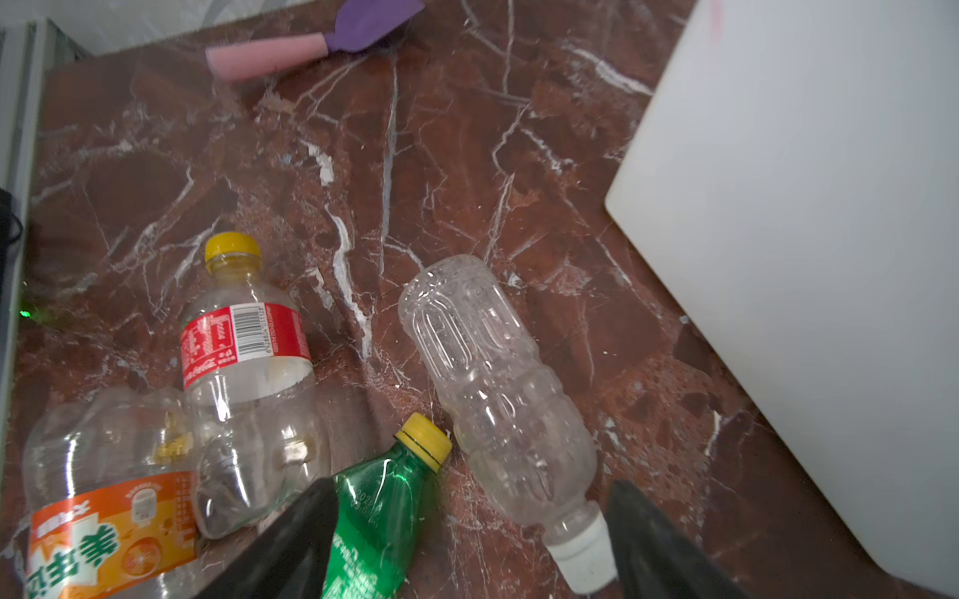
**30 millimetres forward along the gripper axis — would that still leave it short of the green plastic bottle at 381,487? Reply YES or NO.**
YES

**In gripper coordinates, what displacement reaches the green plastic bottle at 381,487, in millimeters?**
Left by 43 millimetres, down by 75 millimetres, forward by 57 millimetres

